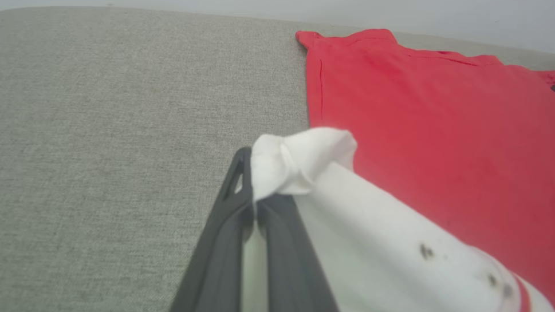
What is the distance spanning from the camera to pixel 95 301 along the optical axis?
0.419 feet

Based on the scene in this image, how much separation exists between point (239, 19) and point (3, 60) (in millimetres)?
244

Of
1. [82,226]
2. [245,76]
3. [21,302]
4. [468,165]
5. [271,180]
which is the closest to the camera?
[271,180]

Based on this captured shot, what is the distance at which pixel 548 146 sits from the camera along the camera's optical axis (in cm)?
23.3

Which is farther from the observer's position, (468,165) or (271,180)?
(468,165)

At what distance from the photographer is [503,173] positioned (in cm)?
20.7

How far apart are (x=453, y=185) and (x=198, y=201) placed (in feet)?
0.549

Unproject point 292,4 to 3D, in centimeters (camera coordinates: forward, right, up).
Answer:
(49.2, 2.8, 27.6)

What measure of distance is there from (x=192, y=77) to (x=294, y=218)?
0.652 feet

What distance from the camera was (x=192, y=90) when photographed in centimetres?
22.4

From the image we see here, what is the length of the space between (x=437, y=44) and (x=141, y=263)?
398 mm

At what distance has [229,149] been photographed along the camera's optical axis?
19.0 cm

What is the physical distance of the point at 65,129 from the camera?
0.184 metres

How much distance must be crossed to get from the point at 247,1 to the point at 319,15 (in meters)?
0.137

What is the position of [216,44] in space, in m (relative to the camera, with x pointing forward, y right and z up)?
(0.282, -0.064, 0.116)

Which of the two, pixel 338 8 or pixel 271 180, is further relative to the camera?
pixel 338 8

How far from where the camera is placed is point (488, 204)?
0.188 m

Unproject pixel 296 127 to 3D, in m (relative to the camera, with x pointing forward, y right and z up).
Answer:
(0.210, 0.014, 0.021)

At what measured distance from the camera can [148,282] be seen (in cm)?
13.6

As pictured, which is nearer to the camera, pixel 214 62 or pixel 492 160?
pixel 492 160

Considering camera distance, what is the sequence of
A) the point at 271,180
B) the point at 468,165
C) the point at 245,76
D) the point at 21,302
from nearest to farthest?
the point at 271,180 < the point at 21,302 < the point at 468,165 < the point at 245,76

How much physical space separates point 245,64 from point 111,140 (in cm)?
13.5

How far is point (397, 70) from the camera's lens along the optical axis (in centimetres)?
27.3
